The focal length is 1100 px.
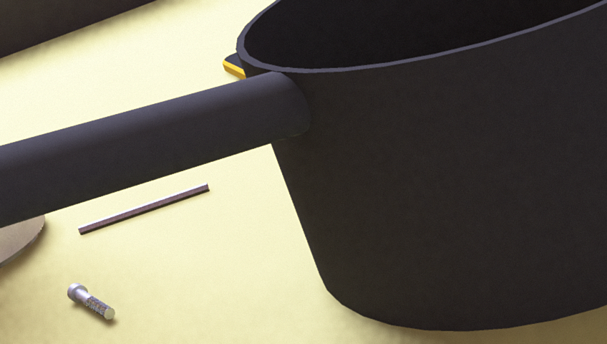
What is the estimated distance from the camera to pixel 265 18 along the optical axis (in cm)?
42.7

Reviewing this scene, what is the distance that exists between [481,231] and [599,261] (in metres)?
0.039

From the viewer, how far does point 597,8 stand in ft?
1.024

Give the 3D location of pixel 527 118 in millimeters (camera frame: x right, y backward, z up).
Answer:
(65, -321, 16)

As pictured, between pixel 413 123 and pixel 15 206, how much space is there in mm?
117

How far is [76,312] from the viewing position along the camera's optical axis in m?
0.459

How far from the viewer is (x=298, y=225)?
1.549 ft

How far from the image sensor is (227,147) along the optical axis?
0.334m

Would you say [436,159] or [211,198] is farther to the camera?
[211,198]

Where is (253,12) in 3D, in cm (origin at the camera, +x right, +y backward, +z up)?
(-3.9, -85.5, 12.4)

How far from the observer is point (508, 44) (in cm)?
31.1

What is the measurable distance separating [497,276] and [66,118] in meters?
0.457

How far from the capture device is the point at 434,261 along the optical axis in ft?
1.146

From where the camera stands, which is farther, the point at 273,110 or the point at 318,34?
the point at 318,34

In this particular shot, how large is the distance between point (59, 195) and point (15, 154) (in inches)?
0.64

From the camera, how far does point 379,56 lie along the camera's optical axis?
1.556ft

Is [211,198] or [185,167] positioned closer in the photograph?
[185,167]
